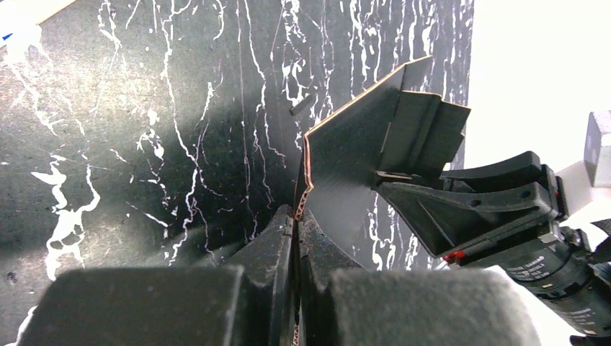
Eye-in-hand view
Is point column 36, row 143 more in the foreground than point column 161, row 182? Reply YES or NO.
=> YES
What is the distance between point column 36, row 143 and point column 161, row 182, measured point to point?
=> That's roughly 2.6 in.
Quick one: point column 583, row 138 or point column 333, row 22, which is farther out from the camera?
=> That's point column 583, row 138.
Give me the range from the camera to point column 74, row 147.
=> I'd say 6.5 in.
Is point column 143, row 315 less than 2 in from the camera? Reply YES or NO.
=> YES
